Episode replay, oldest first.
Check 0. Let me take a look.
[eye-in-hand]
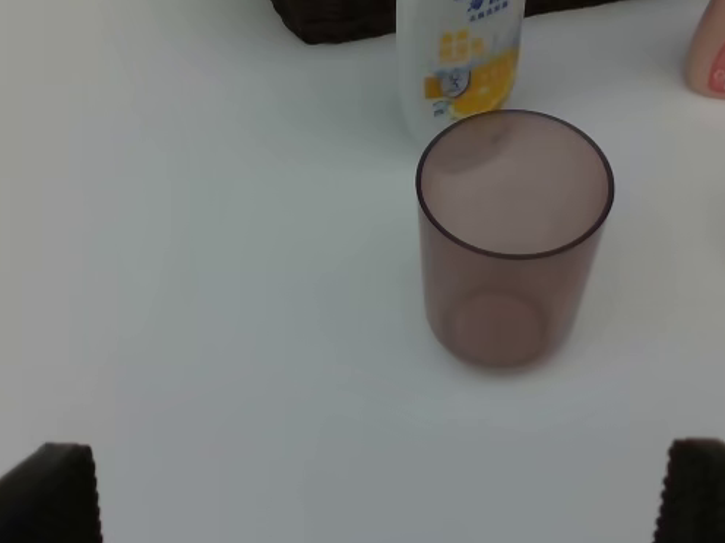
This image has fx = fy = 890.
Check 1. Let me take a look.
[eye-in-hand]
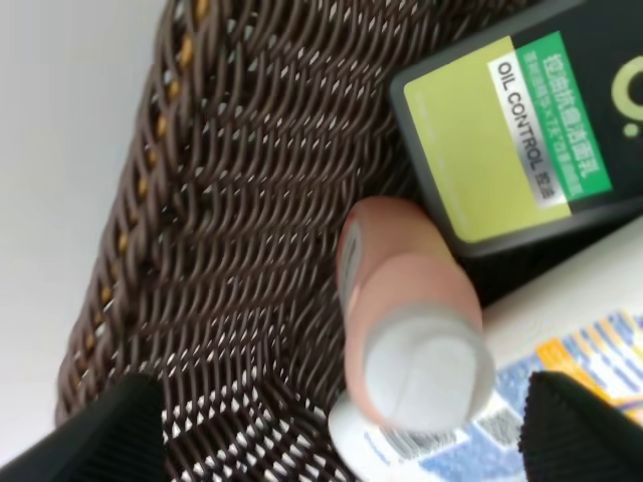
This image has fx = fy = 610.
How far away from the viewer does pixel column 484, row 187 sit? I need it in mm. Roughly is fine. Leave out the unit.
173
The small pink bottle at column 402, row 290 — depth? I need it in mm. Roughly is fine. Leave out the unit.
134
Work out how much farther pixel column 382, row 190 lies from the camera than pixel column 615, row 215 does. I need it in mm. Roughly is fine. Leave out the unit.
65
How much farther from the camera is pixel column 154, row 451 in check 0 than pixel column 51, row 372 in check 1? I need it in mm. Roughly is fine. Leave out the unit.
80
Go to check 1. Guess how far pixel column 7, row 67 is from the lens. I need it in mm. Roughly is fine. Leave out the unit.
198
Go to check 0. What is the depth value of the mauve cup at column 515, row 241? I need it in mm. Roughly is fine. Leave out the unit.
368
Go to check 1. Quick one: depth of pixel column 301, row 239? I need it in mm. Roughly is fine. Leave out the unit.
228
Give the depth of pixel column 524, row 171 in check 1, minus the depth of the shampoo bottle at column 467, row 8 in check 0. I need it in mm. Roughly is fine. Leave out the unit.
-198
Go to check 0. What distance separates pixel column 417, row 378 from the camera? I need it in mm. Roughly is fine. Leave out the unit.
391
